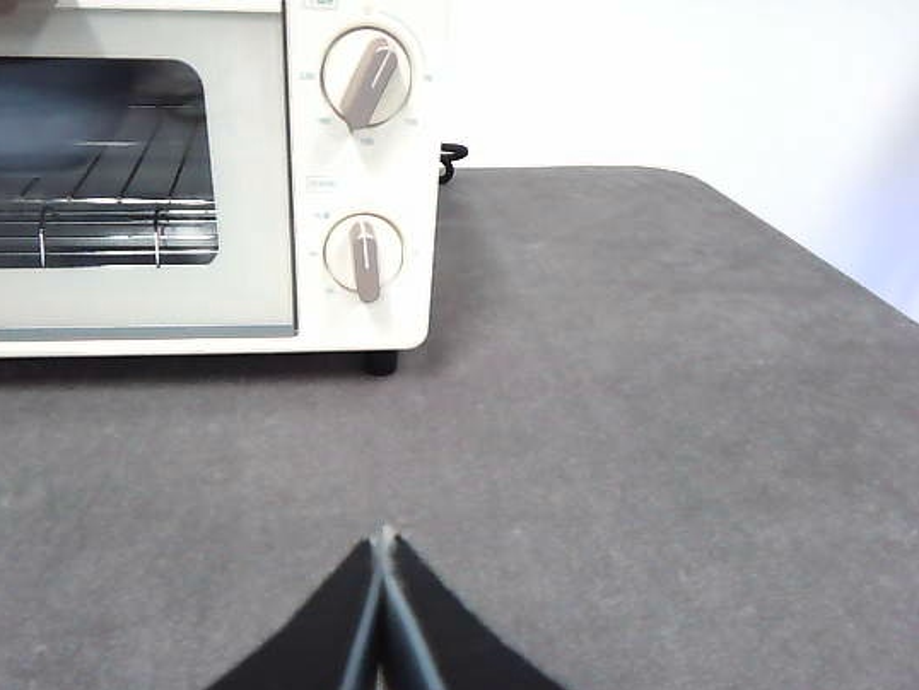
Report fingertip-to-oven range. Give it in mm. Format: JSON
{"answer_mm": 261}
